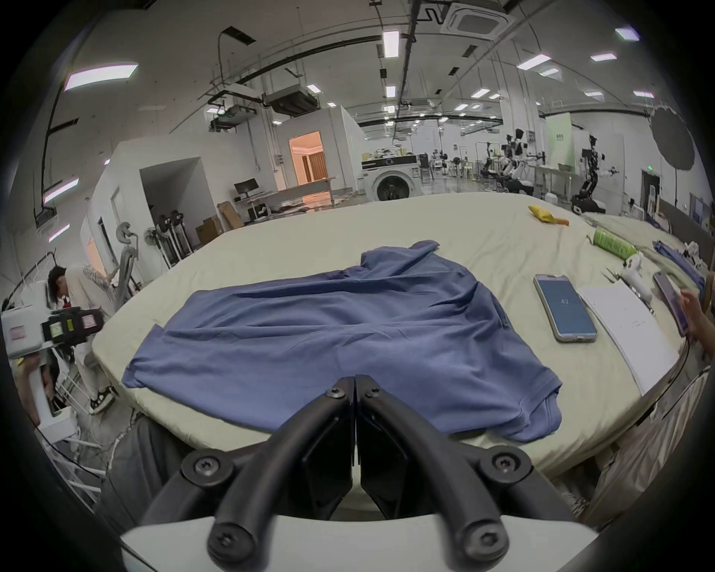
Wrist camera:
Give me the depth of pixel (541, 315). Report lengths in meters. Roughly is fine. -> ~0.22 m
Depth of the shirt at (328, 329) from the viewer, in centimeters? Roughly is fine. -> ~27 cm
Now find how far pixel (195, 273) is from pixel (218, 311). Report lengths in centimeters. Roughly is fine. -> ~45 cm
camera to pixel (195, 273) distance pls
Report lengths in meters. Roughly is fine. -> ~0.65 m
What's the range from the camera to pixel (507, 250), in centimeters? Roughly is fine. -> ~39 cm
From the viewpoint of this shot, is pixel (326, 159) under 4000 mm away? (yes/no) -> No
